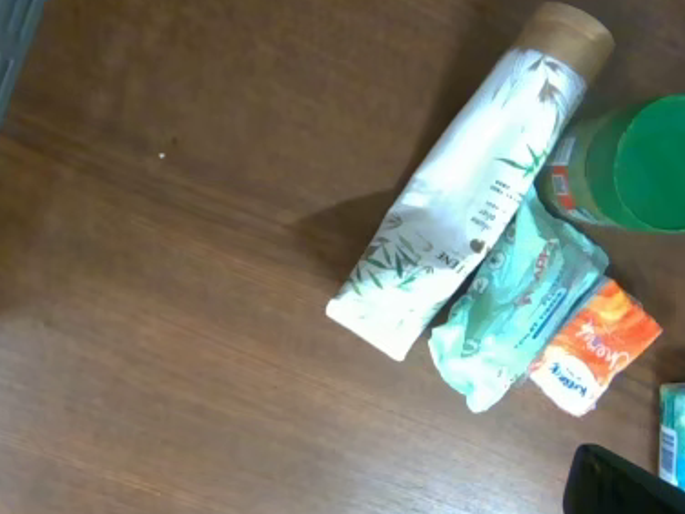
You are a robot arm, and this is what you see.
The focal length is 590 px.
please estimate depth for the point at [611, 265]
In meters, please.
From the lens, the point at [611, 265] is about 0.394 m away.
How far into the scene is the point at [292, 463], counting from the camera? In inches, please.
The camera is separated from the point at [292, 463] by 15.0 in.
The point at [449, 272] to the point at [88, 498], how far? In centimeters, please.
Going straight from the point at [449, 272] to the point at [88, 498] covers 27.0 cm.
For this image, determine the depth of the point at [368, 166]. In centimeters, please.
Relative to the camera, the point at [368, 166] sits at a depth of 36.4 cm.
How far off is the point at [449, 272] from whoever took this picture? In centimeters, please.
From the lens, the point at [449, 272] is about 33.5 cm away.
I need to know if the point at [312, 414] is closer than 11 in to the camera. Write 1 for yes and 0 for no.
0
